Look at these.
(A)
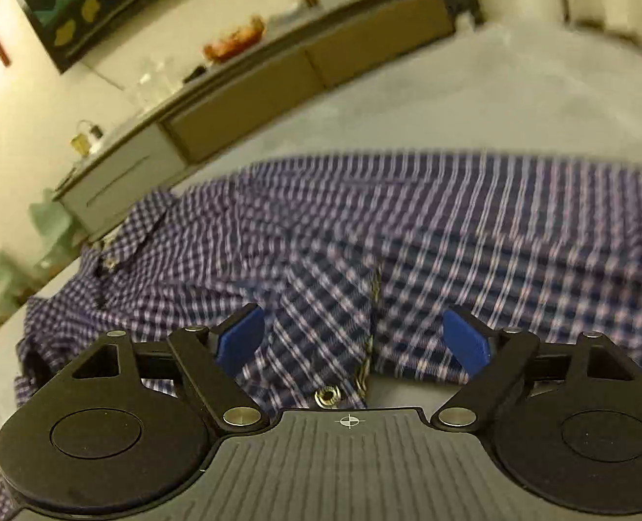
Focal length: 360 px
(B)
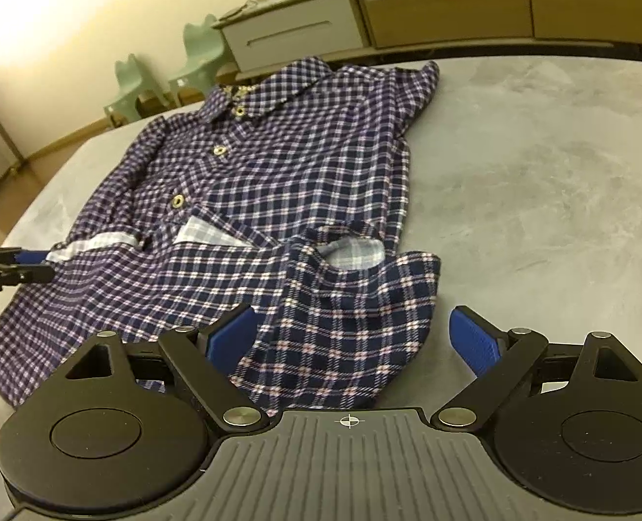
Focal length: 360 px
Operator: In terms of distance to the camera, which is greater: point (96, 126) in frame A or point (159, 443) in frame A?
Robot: point (96, 126) in frame A
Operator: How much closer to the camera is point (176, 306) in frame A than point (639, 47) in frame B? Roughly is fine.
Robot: 43 cm
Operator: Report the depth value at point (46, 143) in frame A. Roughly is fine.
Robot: around 133 cm
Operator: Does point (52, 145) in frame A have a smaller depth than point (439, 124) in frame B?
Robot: nope
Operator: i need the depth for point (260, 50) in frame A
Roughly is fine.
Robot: around 103 cm
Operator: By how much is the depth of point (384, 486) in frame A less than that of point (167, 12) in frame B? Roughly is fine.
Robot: 157 cm
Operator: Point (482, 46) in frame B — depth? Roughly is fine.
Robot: around 98 cm
